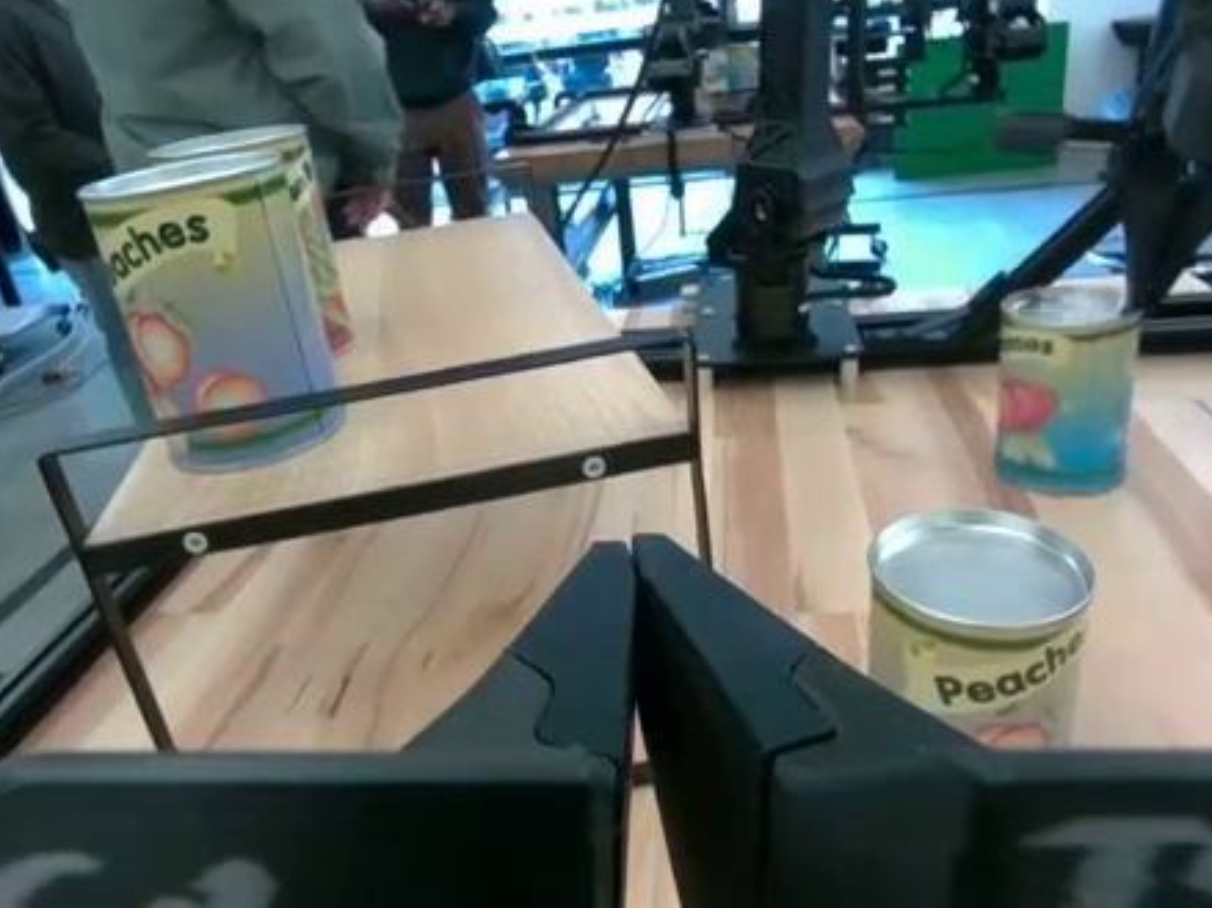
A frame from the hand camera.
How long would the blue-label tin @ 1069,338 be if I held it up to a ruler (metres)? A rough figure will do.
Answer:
0.11 m
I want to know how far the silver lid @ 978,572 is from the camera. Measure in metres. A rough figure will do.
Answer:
0.29 m
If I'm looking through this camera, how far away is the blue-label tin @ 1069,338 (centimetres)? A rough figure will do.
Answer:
47 cm
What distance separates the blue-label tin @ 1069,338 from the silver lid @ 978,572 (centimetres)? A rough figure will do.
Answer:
24 cm
